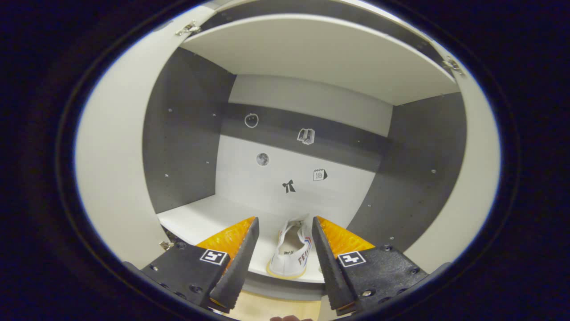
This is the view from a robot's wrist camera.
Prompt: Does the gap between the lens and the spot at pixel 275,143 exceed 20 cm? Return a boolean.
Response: true

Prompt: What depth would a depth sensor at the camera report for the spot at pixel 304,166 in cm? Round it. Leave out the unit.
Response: 39

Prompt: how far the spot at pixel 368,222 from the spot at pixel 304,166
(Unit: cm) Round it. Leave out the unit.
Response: 25

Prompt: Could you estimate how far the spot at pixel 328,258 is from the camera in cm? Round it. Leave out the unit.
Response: 7

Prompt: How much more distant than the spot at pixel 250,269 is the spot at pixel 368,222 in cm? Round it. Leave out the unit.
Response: 11

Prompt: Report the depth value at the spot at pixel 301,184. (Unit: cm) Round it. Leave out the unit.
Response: 41

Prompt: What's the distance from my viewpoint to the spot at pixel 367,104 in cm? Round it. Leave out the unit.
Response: 31

